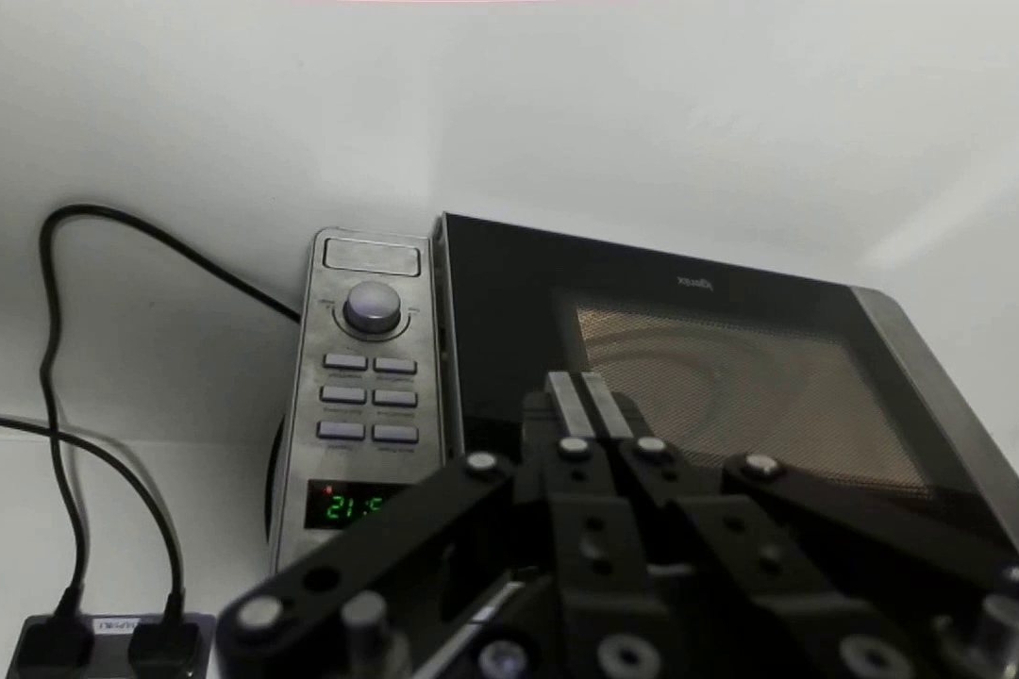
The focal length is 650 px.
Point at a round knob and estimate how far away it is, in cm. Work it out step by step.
Pixel: (371, 305)
Opposite edges: (343, 307), (399, 307)
Apparent size = 399 − 343 = 56 px
Actual size ≈ 3.1 cm
Depth = focal length × actual size / apparent size = 650 × 3.1 / 56 = 36.0 cm
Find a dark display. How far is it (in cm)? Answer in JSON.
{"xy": [342, 501], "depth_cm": 29.9}
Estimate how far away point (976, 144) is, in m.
0.421
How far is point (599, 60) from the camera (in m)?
0.361
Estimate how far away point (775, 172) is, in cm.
42.6
